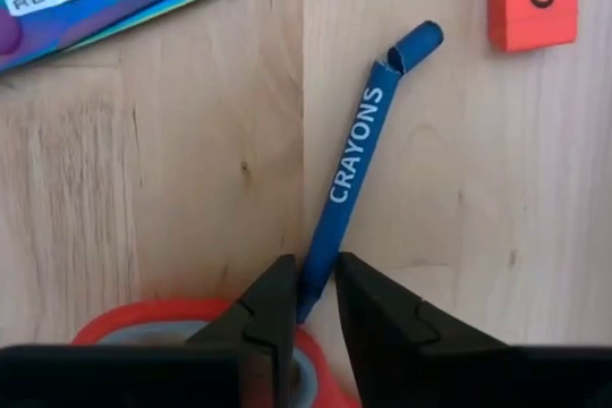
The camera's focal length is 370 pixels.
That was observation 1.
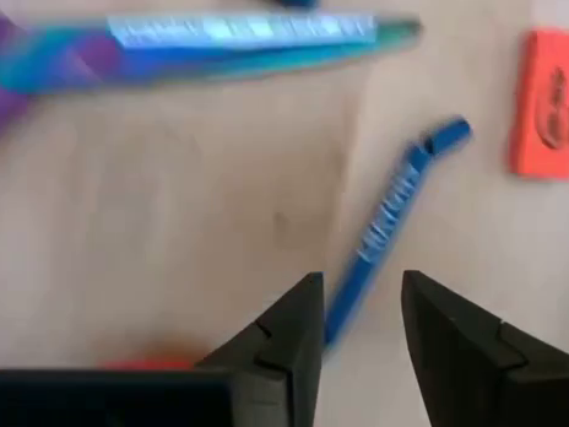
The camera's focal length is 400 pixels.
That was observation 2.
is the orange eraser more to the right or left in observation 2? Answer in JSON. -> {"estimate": "right"}
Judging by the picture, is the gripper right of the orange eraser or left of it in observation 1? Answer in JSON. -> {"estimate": "left"}
